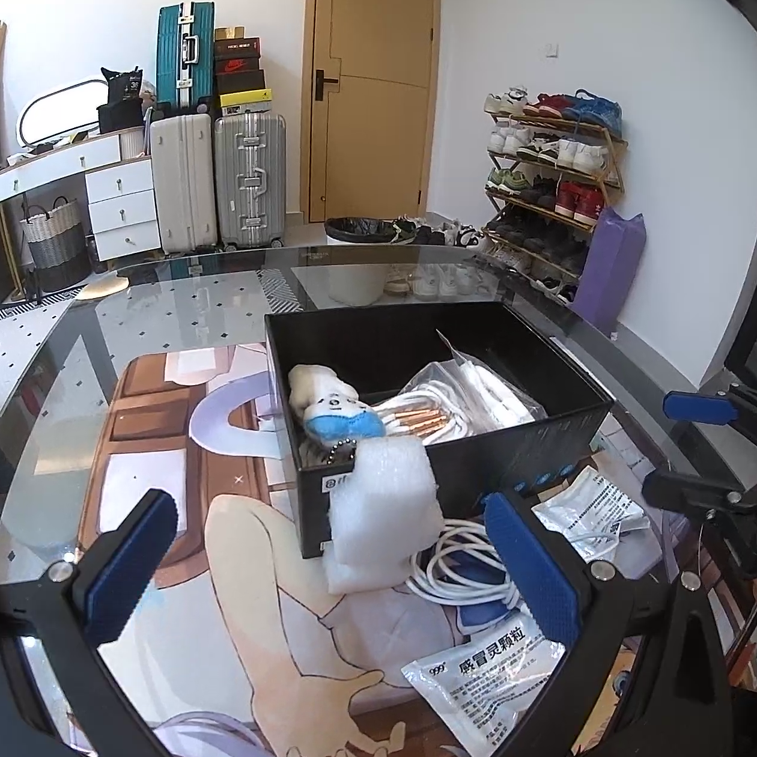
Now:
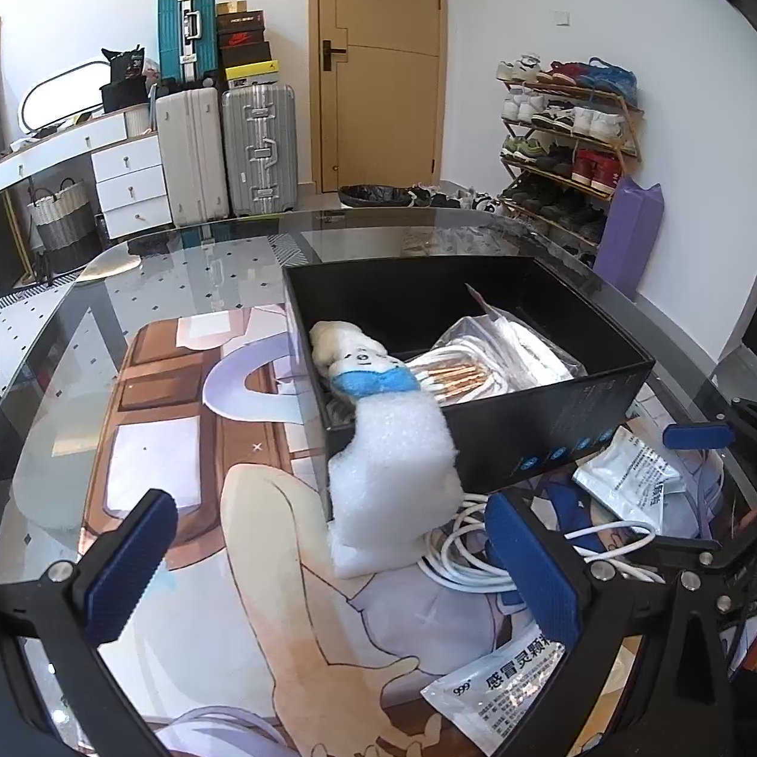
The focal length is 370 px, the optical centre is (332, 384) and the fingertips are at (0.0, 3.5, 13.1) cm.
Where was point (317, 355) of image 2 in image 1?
[294, 398]
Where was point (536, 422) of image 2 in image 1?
[493, 462]
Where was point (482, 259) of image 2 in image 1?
[453, 306]
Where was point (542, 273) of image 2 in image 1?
[511, 318]
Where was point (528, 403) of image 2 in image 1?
[485, 445]
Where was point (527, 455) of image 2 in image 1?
[486, 491]
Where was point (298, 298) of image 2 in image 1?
[278, 343]
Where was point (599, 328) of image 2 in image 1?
[561, 371]
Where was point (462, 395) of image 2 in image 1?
[425, 437]
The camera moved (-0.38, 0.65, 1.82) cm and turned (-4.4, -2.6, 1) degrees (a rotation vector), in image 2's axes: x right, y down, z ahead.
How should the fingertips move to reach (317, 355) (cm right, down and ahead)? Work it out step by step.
Match in image 1: (294, 398)
Lens distortion: small
Without the rotation = (294, 398) rotated by (4.4, 2.6, -1) degrees = (311, 370)
Disparity in y = 370 − 355 = 15 px
Pixels from centre = 370 − 384 = -14 px
Depth = (focal length × move down − pixels from centre × move ahead) / disparity = (370 × 0.65 − (-14) × 1.82) / 15 = (240.5 − (-25.48)) / 15 = 265.98 / 15 = 17.7 cm
Right of the camera = (x − centre x) × depth / focal length = (317 − 332) × 17.7 / 370 = -0.7 cm
Down from the camera = (y − centre y) × depth / focal length = (355 − 384) × 17.7 / 370 = -1.4 cm
From the fingertips = (right, down, depth) − fingertips = (-0.7, -1.4, 17.7) − (0.0, 3.5, 13.1) = (-0.7, -4.9, 4.6) cm
Between the fingers? no
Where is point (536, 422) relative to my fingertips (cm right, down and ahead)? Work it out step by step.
Match in image 1: (493, 462)
Lens distortion: too large to triangulate
Estimated depth ≈ 13.6 cm
Right of the camera ≈ 8.5 cm
Down from the camera ≈ 1.6 cm
From the fingertips = (right, down, depth) − fingertips = (8.5, 1.6, 13.6) − (0.0, 3.5, 13.1) = (8.5, -1.9, 0.5) cm
Between the fingers? no
